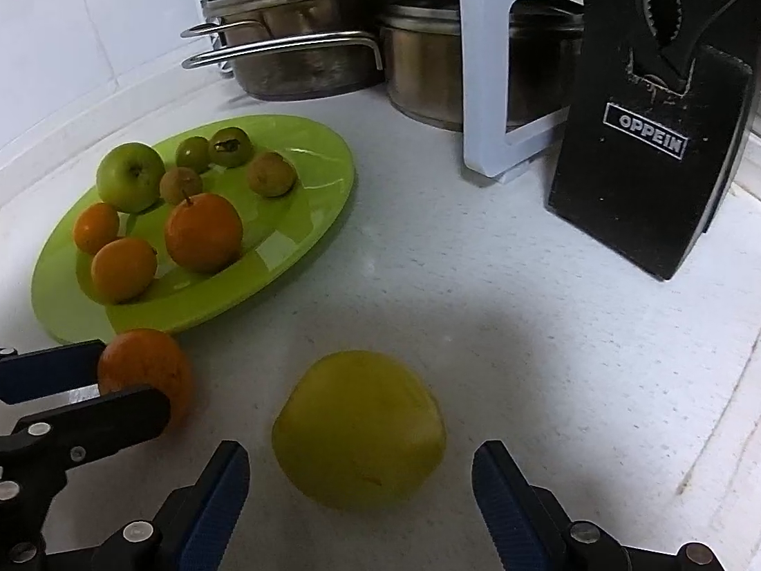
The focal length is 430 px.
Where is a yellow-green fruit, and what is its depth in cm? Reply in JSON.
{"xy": [356, 437], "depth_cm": 10.9}
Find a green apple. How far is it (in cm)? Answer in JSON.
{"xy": [130, 175], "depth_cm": 23.4}
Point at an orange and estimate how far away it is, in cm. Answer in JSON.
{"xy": [202, 231], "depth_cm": 19.0}
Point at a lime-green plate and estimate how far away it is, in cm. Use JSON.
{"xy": [283, 229], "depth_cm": 21.3}
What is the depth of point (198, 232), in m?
0.190
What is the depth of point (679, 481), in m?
0.121
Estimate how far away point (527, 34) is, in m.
0.203
